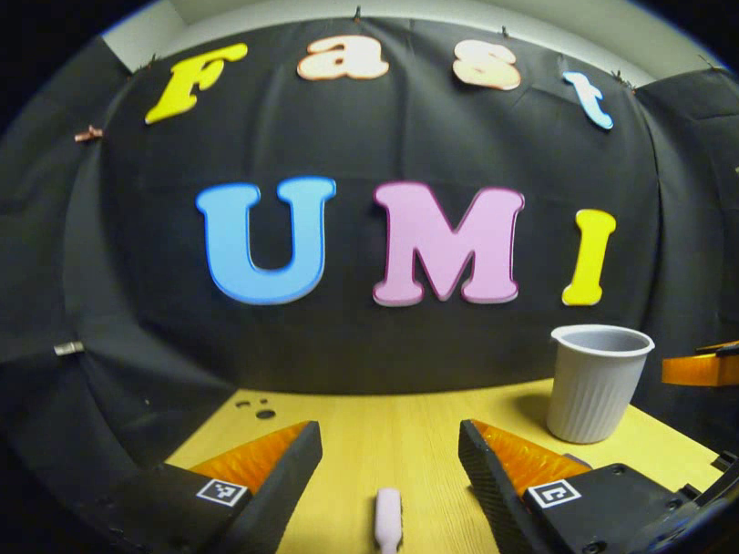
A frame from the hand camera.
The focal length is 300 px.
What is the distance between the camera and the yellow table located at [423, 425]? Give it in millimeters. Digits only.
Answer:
615
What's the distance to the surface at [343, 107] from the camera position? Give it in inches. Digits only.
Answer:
26.4
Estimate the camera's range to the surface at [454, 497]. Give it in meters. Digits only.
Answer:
0.345
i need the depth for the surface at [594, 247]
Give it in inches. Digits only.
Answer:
27.2
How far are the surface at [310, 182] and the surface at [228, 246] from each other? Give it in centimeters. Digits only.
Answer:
29.2
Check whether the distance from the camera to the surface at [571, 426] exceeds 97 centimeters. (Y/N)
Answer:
N
